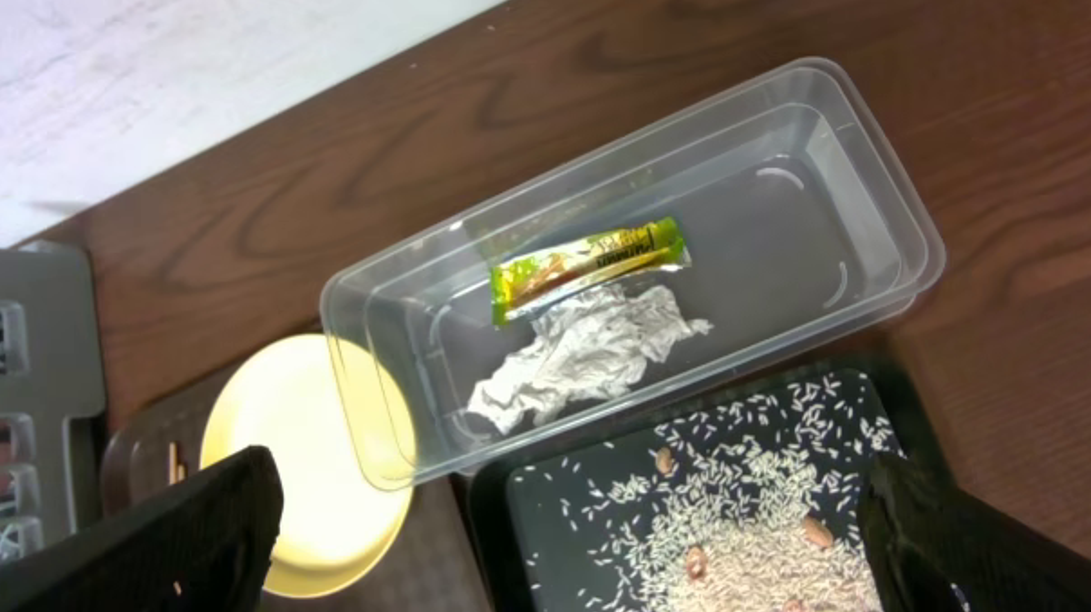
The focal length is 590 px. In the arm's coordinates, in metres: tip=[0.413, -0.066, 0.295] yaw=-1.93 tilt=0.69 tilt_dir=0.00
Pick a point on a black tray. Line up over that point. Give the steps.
Black tray: at (492, 515)
Spot straight below the gripper: (692, 435)
Gap right in the picture ≈ -0.136 m
Gap up in the picture ≈ -0.055 m
Picture right, in the arm's axes = (cos(yaw), sin(yaw)) = (cos(-1.93), sin(-1.93)) = (-0.352, -0.936)
Picture up, in the arm's axes = (-sin(yaw), cos(yaw)) = (0.936, -0.352)
Move = gap right · picture right + gap up · picture up = -0.136 · (-0.352, -0.936) + (-0.055) · (0.936, -0.352) = (-0.004, 0.147) m
New position = tip + move = (0.413, -0.066) + (-0.004, 0.147) = (0.409, 0.081) m
Length of the move = √((-0.004)² + 0.147²) = 0.147 m
Lined up to begin with (within 0.02 m)? 0.147 ≥ 0.02, so no
